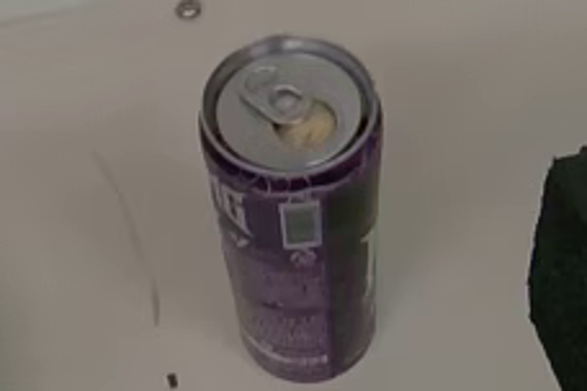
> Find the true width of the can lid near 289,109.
I'd put it at 4.6 cm.
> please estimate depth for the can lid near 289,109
30.9 cm from the camera.
